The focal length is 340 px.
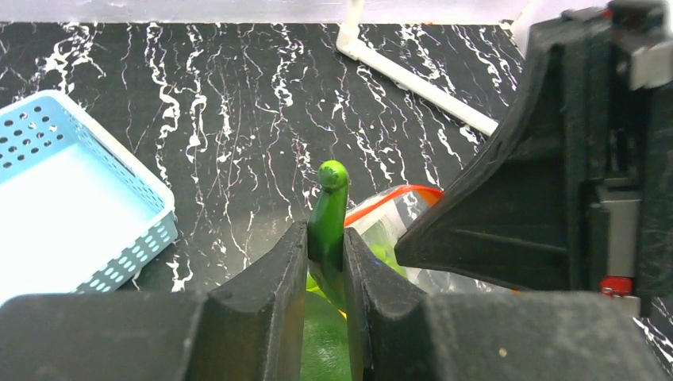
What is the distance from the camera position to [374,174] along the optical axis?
507 millimetres

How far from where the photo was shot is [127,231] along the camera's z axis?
0.394 metres

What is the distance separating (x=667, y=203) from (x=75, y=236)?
0.477 m

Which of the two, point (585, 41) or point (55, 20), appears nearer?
point (585, 41)

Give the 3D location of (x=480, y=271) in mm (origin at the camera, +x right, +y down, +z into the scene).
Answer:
(68, 35, 155)

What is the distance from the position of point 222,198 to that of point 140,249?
4.81 inches

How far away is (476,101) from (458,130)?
95 millimetres

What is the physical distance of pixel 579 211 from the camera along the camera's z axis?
11.4 centimetres

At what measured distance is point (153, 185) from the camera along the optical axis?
13.47 inches

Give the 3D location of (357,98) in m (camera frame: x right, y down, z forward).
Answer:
(0.046, -0.161, 0.577)

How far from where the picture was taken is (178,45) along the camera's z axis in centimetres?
55.5

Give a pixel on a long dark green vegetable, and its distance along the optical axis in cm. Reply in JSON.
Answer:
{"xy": [329, 210], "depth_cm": 12.6}

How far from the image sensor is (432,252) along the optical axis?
166mm

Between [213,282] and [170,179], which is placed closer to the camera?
[213,282]

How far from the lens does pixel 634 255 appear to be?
10.6cm

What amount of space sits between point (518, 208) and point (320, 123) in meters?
0.425

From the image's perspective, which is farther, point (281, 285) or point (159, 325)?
point (281, 285)

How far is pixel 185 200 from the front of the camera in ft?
1.413
